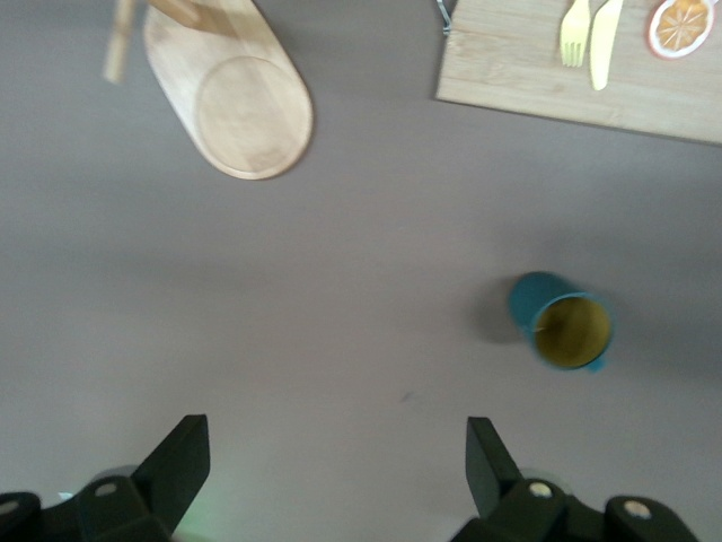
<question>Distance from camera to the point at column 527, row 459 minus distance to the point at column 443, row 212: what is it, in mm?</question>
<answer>roughly 76 mm</answer>
